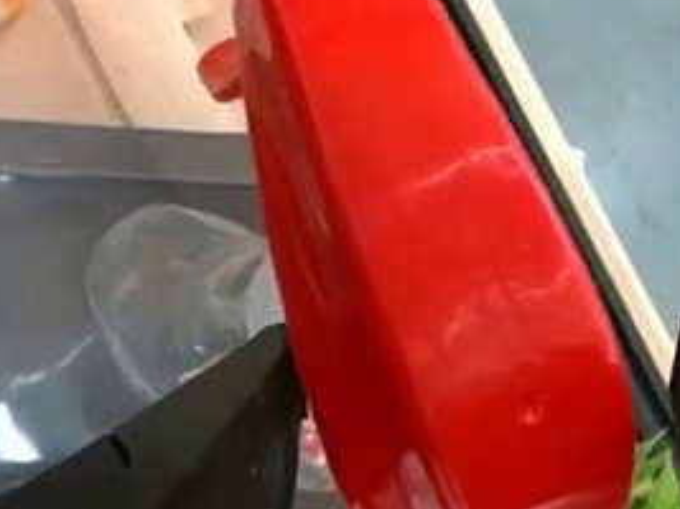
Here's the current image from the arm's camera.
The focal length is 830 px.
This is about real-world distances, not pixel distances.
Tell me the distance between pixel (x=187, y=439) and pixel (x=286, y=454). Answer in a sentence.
I get 2.2 cm.
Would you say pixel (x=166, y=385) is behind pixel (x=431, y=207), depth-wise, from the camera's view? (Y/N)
Y
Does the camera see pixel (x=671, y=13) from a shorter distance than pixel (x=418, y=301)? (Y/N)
N
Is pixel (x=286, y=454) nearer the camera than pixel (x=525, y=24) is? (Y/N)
Y
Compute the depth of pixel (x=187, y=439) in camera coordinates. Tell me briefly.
7.5 cm.
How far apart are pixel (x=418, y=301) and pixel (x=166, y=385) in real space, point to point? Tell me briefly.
Close to 28.3 cm.
